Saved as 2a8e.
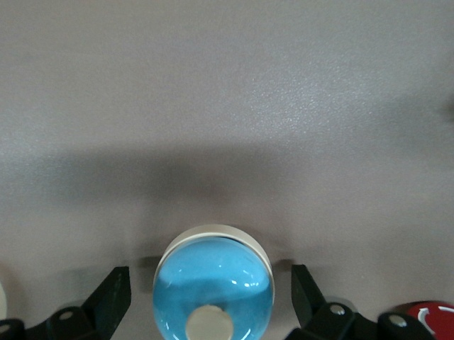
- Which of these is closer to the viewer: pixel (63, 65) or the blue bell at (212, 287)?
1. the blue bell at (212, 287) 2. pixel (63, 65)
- 1
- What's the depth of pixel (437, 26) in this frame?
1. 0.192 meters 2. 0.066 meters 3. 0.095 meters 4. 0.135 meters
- 4
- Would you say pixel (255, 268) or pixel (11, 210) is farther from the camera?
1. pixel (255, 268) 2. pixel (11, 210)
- 2
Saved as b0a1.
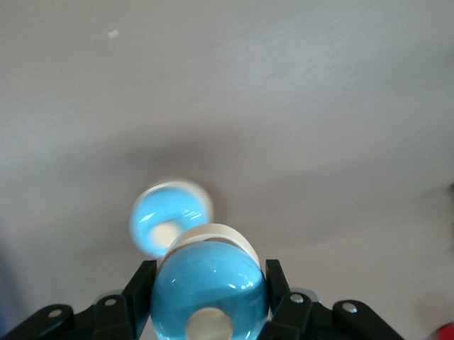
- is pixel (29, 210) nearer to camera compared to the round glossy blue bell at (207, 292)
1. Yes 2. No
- 2
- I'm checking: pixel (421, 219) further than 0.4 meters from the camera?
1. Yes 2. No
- 2
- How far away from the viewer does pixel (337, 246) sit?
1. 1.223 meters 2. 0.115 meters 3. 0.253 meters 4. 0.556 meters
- 3
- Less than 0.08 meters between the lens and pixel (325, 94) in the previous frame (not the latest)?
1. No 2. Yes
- 1
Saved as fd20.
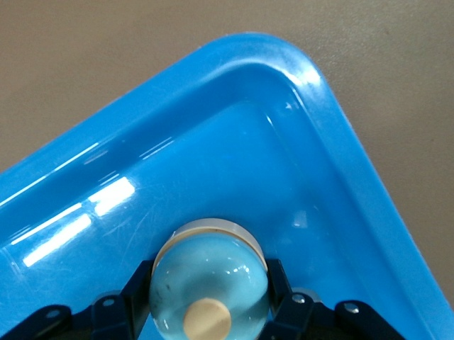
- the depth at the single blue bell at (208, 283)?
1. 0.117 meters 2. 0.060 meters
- 1
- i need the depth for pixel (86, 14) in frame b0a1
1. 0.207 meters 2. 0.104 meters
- 1
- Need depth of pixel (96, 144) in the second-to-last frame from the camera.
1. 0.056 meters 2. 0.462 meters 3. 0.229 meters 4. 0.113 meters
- 3
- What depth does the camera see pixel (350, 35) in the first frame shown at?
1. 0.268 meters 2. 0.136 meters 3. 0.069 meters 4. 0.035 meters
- 2
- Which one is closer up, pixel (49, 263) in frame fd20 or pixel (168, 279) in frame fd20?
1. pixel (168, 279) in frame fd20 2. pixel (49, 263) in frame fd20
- 1
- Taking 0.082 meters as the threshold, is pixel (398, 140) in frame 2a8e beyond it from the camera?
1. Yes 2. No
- 1
